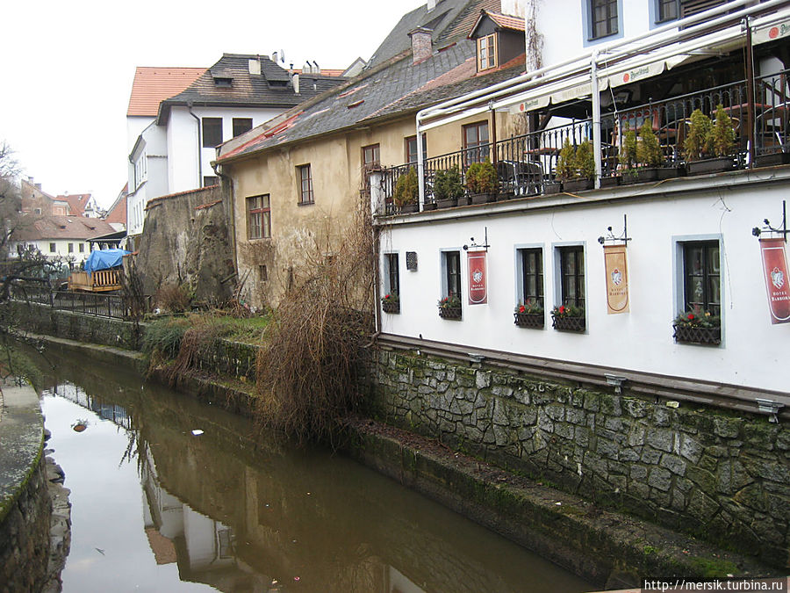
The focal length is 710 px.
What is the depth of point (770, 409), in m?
6.836
